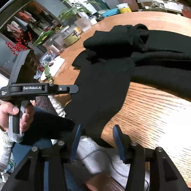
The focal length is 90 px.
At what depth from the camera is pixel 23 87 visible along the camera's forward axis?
0.374 ft

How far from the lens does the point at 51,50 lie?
0.45 m

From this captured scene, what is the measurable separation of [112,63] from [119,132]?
14.0 centimetres

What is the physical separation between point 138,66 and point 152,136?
119 millimetres

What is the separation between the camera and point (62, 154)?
0.06 meters

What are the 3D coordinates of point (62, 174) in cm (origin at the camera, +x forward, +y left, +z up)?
(3.9, 2.2, -5.1)

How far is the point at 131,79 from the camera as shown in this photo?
0.15 meters

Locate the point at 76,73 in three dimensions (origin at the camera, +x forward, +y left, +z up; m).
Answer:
(0.267, 0.056, 0.068)

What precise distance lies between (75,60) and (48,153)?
26.4 cm

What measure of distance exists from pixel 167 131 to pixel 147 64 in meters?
0.11

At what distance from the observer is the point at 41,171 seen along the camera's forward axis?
0.150 feet

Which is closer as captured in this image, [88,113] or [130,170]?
[130,170]

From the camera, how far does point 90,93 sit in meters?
0.18

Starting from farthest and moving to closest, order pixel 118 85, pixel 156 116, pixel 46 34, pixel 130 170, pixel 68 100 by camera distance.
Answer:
pixel 46 34
pixel 68 100
pixel 118 85
pixel 156 116
pixel 130 170

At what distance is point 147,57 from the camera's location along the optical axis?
0.13 m

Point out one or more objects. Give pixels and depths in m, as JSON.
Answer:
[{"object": "white plate", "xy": [53, 66], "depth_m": 0.400}]

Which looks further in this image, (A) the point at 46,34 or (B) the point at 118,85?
(A) the point at 46,34

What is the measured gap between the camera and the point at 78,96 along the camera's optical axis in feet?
0.64
